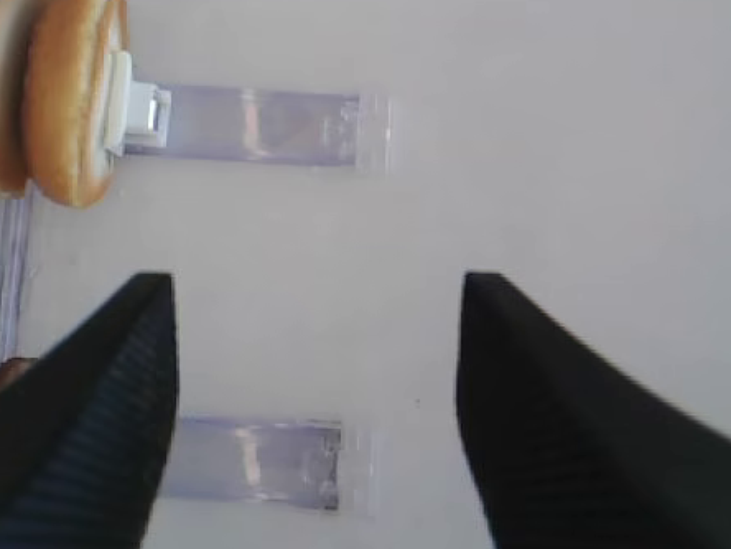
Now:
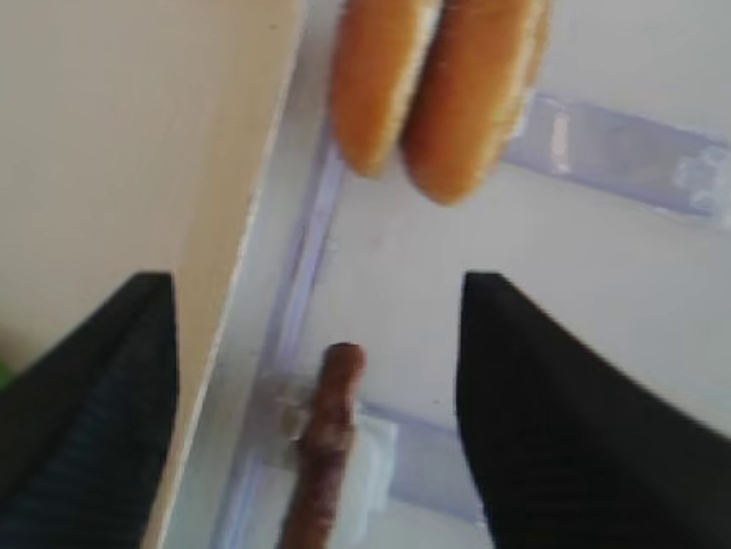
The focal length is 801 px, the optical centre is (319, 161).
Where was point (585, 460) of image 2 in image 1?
on the gripper
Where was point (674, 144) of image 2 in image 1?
[317, 111]
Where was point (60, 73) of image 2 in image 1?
out of view
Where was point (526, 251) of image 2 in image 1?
[209, 235]
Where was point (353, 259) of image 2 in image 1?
[53, 280]
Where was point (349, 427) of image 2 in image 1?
out of view
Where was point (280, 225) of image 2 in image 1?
out of view
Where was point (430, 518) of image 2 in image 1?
[169, 504]
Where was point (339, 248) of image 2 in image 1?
[39, 272]
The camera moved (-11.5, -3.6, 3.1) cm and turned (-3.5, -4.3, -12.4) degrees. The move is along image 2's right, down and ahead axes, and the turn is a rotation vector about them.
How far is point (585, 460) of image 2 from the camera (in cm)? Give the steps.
In image 1: it moves with the camera, so can't triangulate
Depth by eye ≈ 7.4 cm
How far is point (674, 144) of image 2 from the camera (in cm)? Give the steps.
In image 1: (317, 111)
Lens distortion: small
Without the rotation = (317, 111) rotated by (3.5, 4.3, 12.4) degrees = (393, 69)
Disparity in x = 393 - 674 = -281 px
Pixels from centre = 393 - 319 = 74 px
Depth = (focal length · move right - pixels from centre · move ahead) / disparity = (801 · (-11.5) - 74 · 3.1) / (-281) = (-9211.5 - 229.4) / (-281) = -9440.9 / (-281) = 33.6 cm
